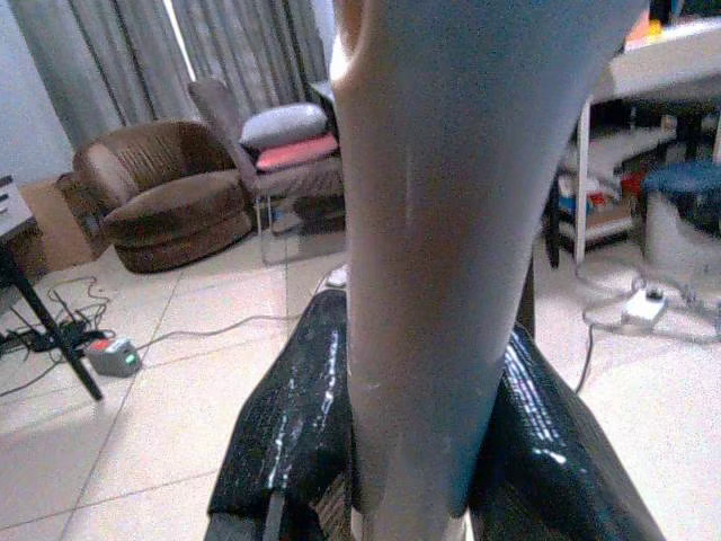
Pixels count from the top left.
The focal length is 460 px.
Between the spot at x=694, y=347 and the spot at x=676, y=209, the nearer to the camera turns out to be the spot at x=694, y=347.
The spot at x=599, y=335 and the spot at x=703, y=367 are 8.7 inches apart.
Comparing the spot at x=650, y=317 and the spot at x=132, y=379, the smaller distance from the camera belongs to the spot at x=650, y=317.
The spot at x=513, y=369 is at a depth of 2.6 inches.
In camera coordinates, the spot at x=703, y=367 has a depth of 39.4 inches.
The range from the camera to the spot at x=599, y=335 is 45.3 inches.
